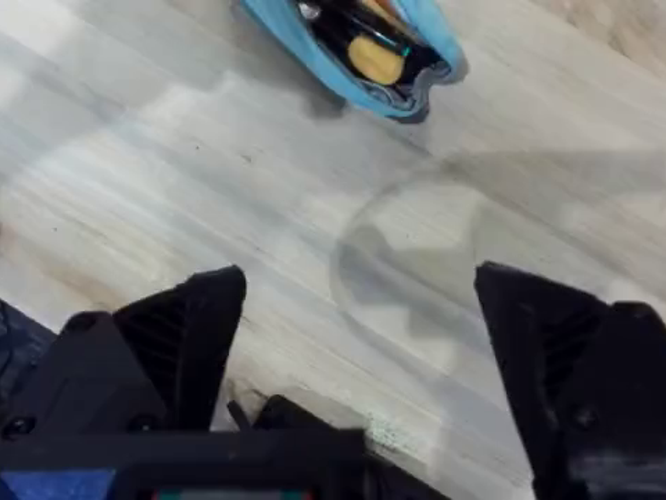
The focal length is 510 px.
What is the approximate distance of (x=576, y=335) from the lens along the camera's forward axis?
0.12 meters

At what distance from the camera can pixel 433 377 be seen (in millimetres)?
431

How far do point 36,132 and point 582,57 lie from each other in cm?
45.4

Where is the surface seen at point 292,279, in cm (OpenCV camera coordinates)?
(-3.5, 2.6, 43.9)

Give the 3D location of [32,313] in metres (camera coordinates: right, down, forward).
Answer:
(-0.282, 0.059, 0.492)

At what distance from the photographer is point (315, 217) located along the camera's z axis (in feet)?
1.39

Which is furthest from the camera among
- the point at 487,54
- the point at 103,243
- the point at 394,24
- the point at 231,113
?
the point at 103,243

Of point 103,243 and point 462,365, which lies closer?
point 462,365

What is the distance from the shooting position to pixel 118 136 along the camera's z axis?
0.44 m

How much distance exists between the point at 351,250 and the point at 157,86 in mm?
212

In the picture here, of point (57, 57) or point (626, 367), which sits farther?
point (57, 57)

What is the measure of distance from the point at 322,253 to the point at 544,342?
1.036 feet

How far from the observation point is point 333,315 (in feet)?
1.44

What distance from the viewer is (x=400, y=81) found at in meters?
0.37

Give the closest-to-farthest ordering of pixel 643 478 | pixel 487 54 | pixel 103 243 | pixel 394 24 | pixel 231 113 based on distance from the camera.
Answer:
pixel 643 478
pixel 394 24
pixel 487 54
pixel 231 113
pixel 103 243

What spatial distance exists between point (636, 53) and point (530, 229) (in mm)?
147

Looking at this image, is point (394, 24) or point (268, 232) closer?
point (394, 24)

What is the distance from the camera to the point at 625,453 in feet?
0.29

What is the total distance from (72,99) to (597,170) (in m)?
0.43

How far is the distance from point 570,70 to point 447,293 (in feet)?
0.64

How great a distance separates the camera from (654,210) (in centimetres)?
37.4

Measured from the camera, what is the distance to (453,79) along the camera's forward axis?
38.3 cm

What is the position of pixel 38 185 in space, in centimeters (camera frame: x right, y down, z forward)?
(-26.3, -5.8, 46.6)
